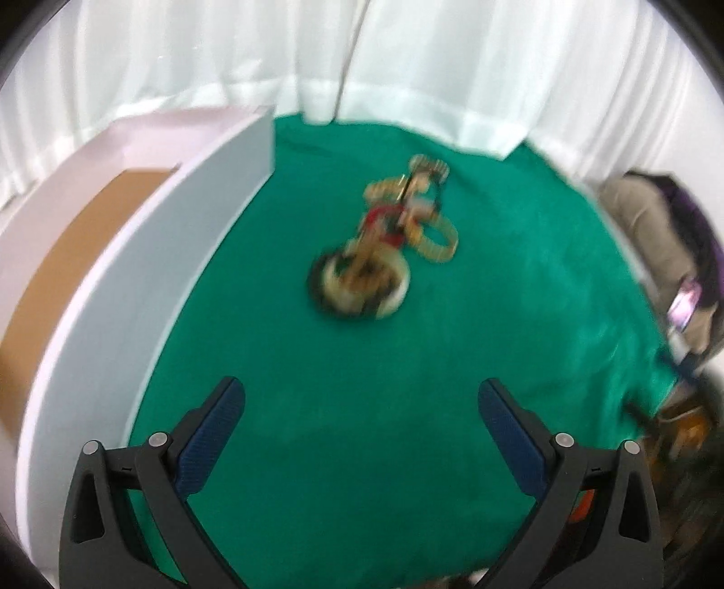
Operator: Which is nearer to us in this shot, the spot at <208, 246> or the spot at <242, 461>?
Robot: spot at <242, 461>
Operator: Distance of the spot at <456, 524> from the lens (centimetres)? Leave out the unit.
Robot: 12.9
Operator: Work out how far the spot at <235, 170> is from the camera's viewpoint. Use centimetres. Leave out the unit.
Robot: 22.5
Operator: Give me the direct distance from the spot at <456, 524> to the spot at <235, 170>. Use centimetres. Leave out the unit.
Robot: 33.8
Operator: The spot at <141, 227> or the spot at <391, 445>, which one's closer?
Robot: spot at <141, 227>
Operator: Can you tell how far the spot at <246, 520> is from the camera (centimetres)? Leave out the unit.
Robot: 11.5
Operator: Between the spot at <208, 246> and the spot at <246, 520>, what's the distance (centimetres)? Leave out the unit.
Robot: 21.7
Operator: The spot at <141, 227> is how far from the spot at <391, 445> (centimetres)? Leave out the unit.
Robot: 20.3
